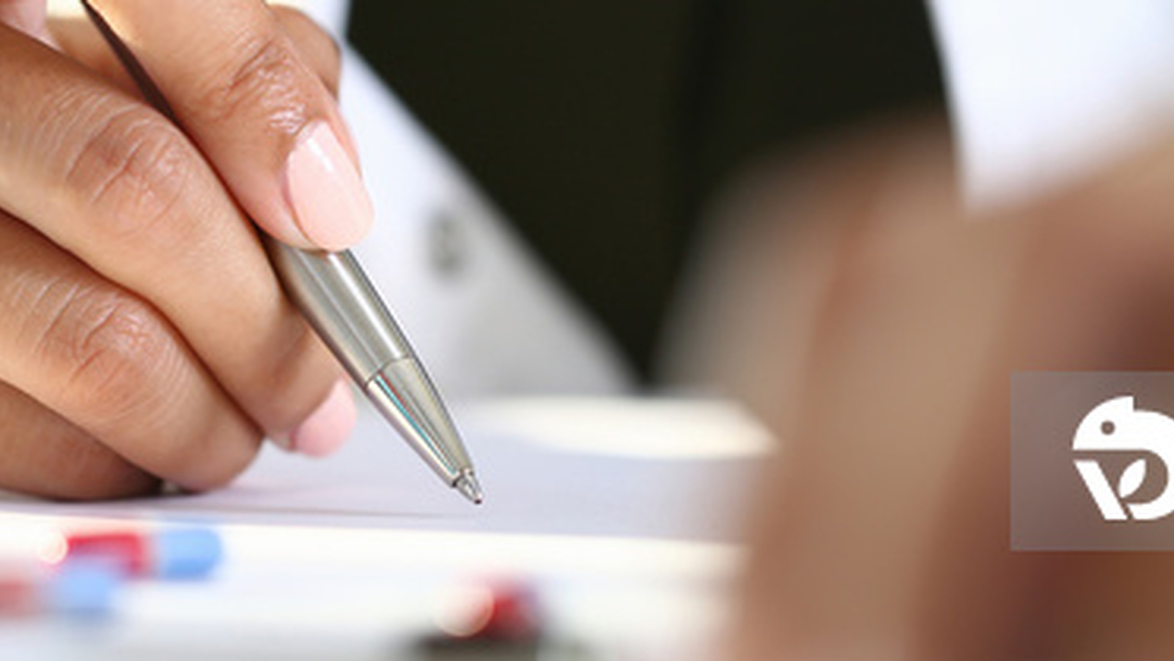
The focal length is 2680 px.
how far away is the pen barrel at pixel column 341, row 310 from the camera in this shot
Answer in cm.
I'd say 36.2 cm.
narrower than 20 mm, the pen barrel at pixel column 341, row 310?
yes
